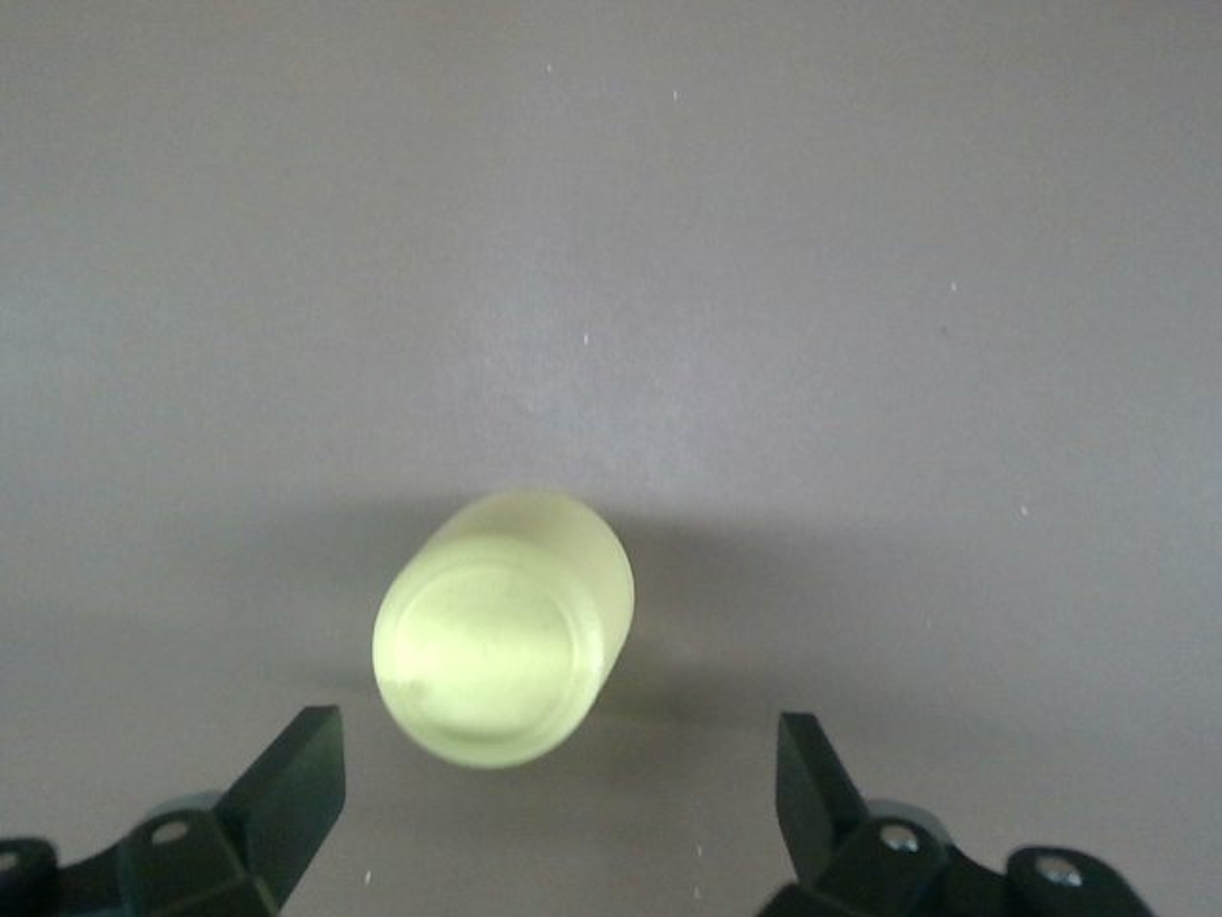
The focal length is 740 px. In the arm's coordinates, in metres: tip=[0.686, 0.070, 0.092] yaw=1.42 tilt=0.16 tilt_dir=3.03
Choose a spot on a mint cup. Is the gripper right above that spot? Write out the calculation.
Mint cup: at (503, 621)
Spot straight below the gripper: (569, 720)
Error right in the picture ~ -0.014 m
Error up in the picture ~ 0.024 m
Picture right, in the arm's axes = (cos(yaw), sin(yaw)) = (cos(1.42), sin(1.42)) = (0.150, 0.989)
Picture up, in the arm's axes = (-sin(yaw), cos(yaw)) = (-0.989, 0.150)
Move = error right * picture right + error up * picture up = -0.014 * (0.150, 0.989) + 0.024 * (-0.989, 0.150) = (-0.026, -0.010) m
Goal = tip + move = (0.686, 0.070) + (-0.026, -0.010) = (0.660, 0.060) m
Distance to move = sqrt((-0.026)**2 + (-0.010)**2) = 0.028 m
Lined up (within 0.02 m)? 0.028 >= 0.02, so no
